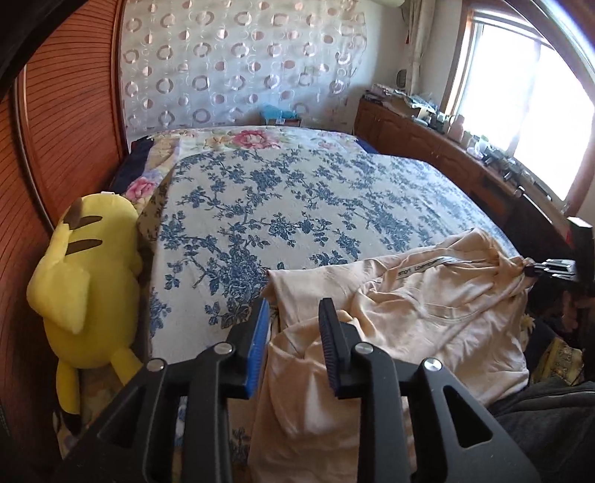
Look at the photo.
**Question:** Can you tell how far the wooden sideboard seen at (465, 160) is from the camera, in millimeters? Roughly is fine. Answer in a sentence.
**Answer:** The z-distance from the camera to the wooden sideboard seen at (465, 160) is 1142 mm.

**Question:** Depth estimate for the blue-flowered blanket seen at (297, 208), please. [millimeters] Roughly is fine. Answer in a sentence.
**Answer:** The z-distance from the camera to the blue-flowered blanket seen at (297, 208) is 314 mm.

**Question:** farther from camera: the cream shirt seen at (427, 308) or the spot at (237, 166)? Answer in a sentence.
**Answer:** Ranking the cream shirt seen at (427, 308) and the spot at (237, 166) by depth, the farther comes out as the spot at (237, 166).

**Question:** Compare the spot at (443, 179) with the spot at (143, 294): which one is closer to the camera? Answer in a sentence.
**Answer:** Checking the spot at (443, 179) against the spot at (143, 294), the one with less depth is the spot at (143, 294).

